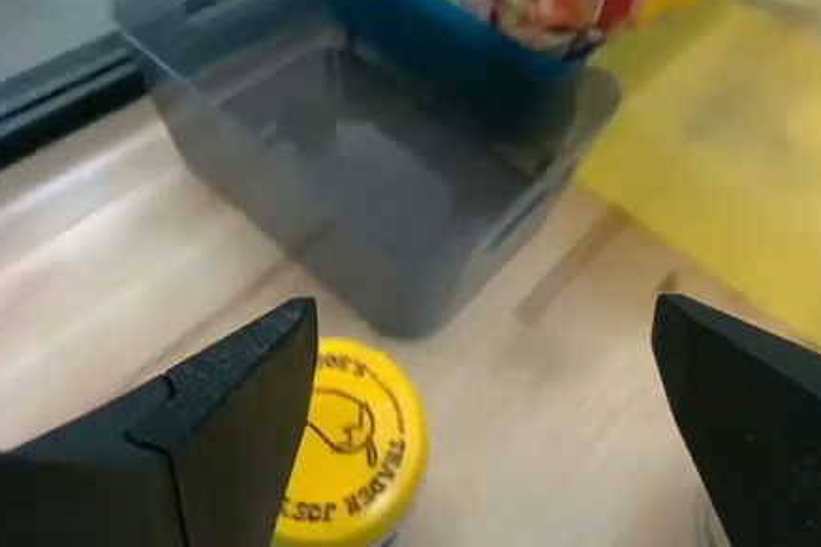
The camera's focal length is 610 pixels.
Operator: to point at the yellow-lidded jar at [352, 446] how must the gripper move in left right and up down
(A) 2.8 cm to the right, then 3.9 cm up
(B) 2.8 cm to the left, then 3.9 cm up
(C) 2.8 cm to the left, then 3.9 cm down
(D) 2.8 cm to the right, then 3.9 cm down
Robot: C
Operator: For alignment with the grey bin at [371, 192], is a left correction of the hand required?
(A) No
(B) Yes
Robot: B
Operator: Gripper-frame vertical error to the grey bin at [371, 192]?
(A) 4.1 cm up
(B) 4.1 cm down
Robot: B
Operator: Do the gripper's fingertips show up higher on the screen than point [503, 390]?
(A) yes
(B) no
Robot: A
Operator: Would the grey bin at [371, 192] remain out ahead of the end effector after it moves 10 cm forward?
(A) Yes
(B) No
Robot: A
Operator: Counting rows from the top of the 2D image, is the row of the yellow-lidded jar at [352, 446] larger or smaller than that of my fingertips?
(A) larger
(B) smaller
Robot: A
